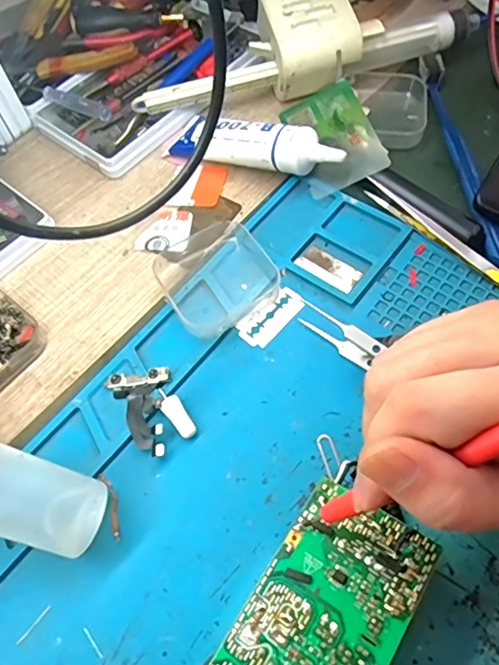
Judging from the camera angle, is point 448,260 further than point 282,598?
Yes

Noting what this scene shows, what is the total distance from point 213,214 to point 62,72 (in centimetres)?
18.5

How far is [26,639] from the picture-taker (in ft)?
0.77

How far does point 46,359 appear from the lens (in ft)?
1.03

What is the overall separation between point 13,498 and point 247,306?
0.16m

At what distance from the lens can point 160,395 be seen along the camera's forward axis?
0.936ft

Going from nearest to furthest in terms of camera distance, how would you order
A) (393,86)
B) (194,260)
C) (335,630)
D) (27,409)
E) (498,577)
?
(335,630) < (498,577) < (27,409) < (194,260) < (393,86)

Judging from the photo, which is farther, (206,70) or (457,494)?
(206,70)

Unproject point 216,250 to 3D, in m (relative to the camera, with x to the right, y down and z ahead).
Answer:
(-0.021, -0.052, 0.335)

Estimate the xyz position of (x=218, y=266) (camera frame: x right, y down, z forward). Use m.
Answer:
(-0.019, -0.041, 0.326)

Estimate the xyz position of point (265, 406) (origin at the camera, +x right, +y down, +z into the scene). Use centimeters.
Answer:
(0.8, 4.0, 28.3)

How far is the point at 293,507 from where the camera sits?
25.6 cm

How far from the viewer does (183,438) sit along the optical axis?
0.905 ft

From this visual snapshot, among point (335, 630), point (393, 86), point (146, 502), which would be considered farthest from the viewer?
point (393, 86)

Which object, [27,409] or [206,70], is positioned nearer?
[27,409]

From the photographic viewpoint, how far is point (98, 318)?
12.86 inches

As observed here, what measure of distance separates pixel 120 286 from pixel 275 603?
0.21 m

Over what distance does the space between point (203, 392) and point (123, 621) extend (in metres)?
0.11

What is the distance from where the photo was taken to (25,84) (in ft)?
1.36

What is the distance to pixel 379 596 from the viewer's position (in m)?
0.21

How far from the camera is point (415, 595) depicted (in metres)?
0.21

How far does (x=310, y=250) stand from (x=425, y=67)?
18.0cm

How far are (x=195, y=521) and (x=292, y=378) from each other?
8.9 cm
